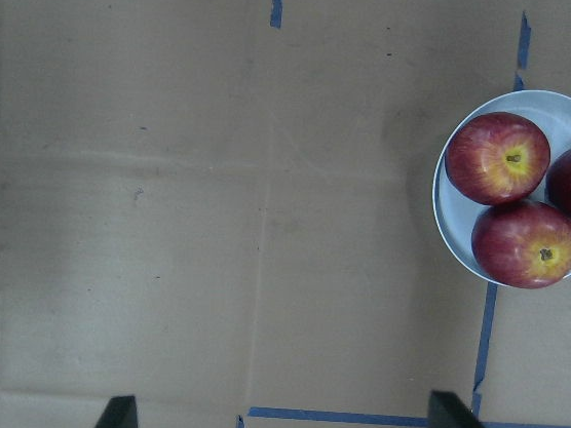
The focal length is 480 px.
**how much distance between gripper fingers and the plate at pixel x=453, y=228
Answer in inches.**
14.1

